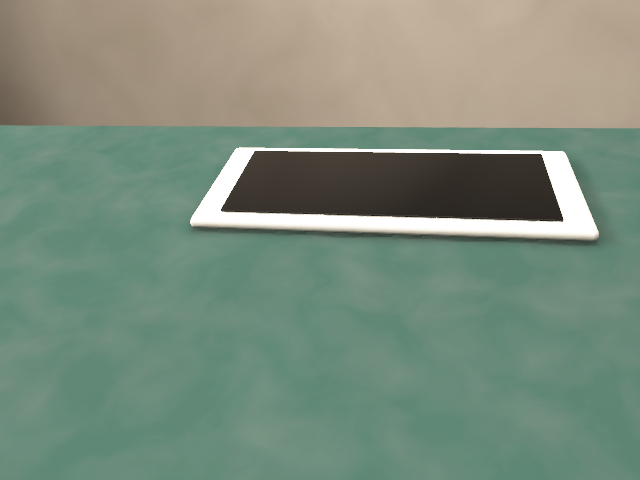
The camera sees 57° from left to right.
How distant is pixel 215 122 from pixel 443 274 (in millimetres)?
1931

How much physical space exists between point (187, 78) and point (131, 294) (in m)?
1.874

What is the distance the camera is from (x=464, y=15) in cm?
185.7

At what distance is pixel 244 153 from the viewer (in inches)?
21.00

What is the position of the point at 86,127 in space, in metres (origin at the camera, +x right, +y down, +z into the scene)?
(-0.250, -0.120, 0.635)

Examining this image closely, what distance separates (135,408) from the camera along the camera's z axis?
0.304m

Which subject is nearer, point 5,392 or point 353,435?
point 353,435

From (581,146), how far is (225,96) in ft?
5.789

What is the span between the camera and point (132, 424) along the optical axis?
29.5 cm

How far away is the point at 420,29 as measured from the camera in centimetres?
190.1

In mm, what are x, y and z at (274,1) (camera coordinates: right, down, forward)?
(-148, -774, 1925)

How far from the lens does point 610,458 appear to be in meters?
0.263

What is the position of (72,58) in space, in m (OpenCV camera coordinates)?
(-0.896, -0.657, 2.148)

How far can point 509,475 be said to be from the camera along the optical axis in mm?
259

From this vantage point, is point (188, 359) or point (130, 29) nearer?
point (188, 359)

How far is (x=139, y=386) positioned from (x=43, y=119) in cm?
228.8

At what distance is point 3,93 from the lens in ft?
7.461

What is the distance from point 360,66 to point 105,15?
89.5 cm

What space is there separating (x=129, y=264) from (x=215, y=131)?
0.757 ft

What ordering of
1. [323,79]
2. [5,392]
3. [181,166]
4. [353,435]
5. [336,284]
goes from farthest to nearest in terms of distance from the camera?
[323,79], [181,166], [336,284], [5,392], [353,435]

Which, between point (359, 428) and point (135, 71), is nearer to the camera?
point (359, 428)

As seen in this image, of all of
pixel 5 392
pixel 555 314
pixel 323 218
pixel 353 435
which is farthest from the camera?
pixel 323 218

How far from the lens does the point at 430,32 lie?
1901 millimetres
